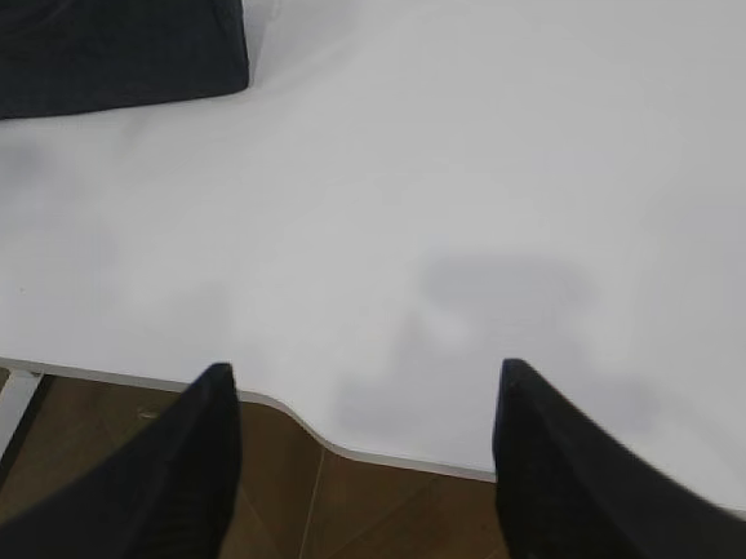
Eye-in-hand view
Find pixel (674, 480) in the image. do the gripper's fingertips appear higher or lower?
higher
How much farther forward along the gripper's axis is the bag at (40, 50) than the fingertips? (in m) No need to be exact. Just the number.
0.39
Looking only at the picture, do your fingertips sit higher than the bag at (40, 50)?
no
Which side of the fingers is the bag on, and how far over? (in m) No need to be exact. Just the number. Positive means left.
+0.22
